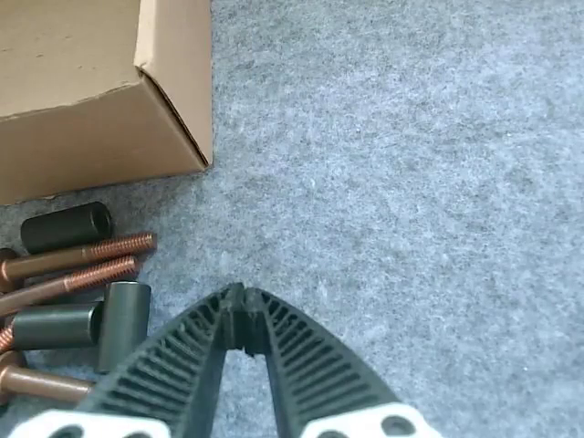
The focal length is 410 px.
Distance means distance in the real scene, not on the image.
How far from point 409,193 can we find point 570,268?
6.7 centimetres

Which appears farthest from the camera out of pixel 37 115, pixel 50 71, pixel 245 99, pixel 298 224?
pixel 50 71

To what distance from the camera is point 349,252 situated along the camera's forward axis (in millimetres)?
173

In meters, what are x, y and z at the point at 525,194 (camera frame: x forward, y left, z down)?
(0.171, -0.094, -0.010)

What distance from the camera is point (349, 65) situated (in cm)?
21.1

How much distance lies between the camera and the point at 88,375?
17.2cm

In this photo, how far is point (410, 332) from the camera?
157mm

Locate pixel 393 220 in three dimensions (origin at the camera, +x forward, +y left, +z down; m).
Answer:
(0.176, -0.041, 0.001)

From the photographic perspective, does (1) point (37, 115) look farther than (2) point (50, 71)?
No

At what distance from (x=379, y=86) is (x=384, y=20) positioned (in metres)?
0.042

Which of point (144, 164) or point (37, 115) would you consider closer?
point (37, 115)

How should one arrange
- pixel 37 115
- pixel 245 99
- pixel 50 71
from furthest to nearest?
1. pixel 50 71
2. pixel 245 99
3. pixel 37 115

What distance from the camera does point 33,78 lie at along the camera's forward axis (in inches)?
9.86

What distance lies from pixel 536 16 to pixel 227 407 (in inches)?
9.07

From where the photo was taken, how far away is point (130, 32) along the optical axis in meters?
0.252

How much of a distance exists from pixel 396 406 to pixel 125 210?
16.4cm

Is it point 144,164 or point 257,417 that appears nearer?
point 257,417

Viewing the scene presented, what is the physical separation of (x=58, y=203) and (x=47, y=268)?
0.131 ft

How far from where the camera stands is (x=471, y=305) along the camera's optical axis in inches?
6.22

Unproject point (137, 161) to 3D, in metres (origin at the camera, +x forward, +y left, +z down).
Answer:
(0.186, 0.073, -0.026)

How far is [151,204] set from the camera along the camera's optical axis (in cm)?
19.9

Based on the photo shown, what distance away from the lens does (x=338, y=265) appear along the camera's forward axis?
172mm

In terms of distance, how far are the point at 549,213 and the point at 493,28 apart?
0.101m
